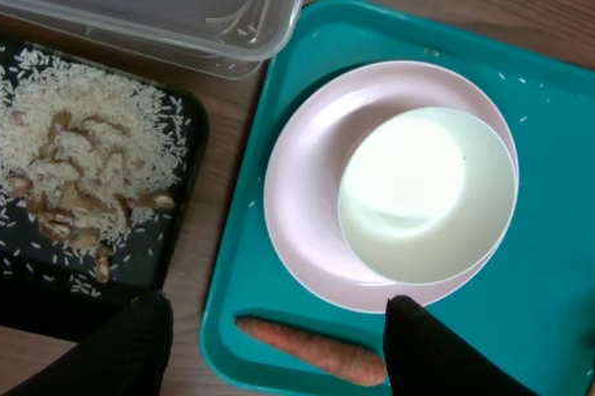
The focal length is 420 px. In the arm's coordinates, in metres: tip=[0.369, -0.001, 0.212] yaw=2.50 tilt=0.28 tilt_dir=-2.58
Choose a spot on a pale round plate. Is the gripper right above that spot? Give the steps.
Pale round plate: pixel (387, 89)
Going straight down, the gripper lands at: (248, 152)
Error right in the image ≈ 0.096 m
Error up in the image ≈ 0.045 m
Image right, in the arm's axes = (cos(yaw), sin(yaw)) = (cos(2.50), sin(2.50)) = (-0.801, 0.598)
Image up, in the arm's axes = (-sin(yaw), cos(yaw)) = (-0.598, -0.801)
Move = error right · image right + error up · image up = 0.096 · (-0.801, 0.598) + 0.045 · (-0.598, -0.801) = (-0.104, 0.021) m
Target = tip + move = (0.369, -0.001) + (-0.104, 0.021) = (0.265, 0.020) m
Distance to move = √((-0.104)² + 0.021²) = 0.106 m
Lined up (within 0.02 m)? 0.106 ≥ 0.02, so no
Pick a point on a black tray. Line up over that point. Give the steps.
Black tray: pixel (20, 300)
Going straight down, the gripper lands at: (248, 152)
Error right in the image ≈ -0.171 m
Error up in the image ≈ -0.112 m
Image right, in the arm's axes = (cos(yaw), sin(yaw)) = (cos(2.50), sin(2.50)) = (-0.801, 0.598)
Image up, in the arm's axes = (-sin(yaw), cos(yaw)) = (-0.598, -0.801)
Move = error right · image right + error up · image up = -0.171 · (-0.801, 0.598) + (-0.112) · (-0.598, -0.801) = (0.204, -0.013) m
Target = tip + move = (0.369, -0.001) + (0.204, -0.013) = (0.573, -0.014) m
Distance to move = √(0.204² + (-0.013)²) = 0.204 m
Already lined up (within 0.02 m)? 0.204 ≥ 0.02, so no
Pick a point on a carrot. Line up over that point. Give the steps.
Carrot: pixel (344, 358)
Going straight down, the gripper lands at: (248, 152)
Error right in the image ≈ 0.072 m
Error up in the image ≈ -0.161 m
Image right, in the arm's axes = (cos(yaw), sin(yaw)) = (cos(2.50), sin(2.50)) = (-0.801, 0.598)
Image up, in the arm's axes = (-sin(yaw), cos(yaw)) = (-0.598, -0.801)
Move = error right · image right + error up · image up = 0.072 · (-0.801, 0.598) + (-0.161) · (-0.598, -0.801) = (0.039, 0.172) m
Target = tip + move = (0.369, -0.001) + (0.039, 0.172) = (0.408, 0.171) m
Distance to move = √(0.039² + 0.172²) = 0.176 m
Already lined up (within 0.02 m)? 0.176 ≥ 0.02, so no
